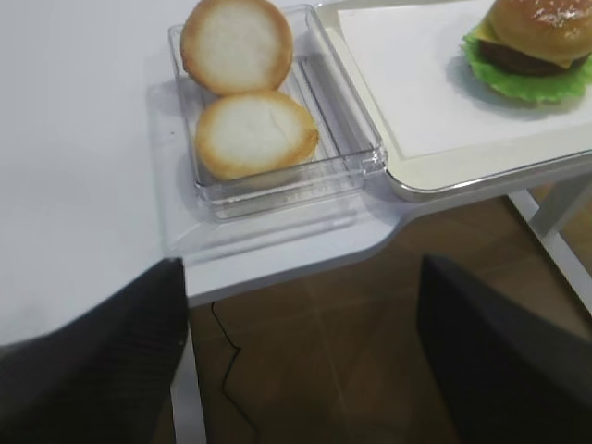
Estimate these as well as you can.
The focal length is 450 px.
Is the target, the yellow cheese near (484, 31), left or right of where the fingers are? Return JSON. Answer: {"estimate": "right"}
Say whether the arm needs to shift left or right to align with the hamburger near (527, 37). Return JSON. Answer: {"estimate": "right"}
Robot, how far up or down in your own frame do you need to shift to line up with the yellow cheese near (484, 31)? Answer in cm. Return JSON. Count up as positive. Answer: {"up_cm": 6.2}
